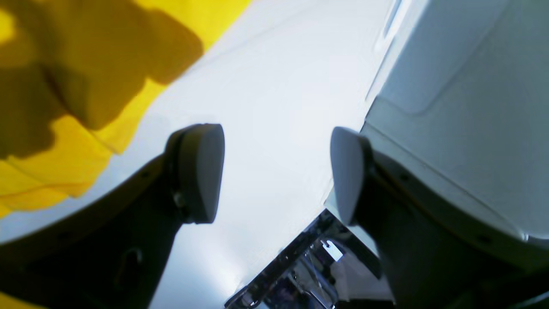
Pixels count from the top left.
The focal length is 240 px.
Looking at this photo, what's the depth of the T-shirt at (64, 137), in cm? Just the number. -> 12.8
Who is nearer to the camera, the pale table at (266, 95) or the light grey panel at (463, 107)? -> pale table
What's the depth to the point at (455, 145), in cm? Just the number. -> 44.2
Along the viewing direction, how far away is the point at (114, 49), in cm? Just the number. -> 11.9
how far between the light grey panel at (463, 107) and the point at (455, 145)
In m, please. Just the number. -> 0.080
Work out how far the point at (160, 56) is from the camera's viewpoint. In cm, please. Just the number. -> 13.9
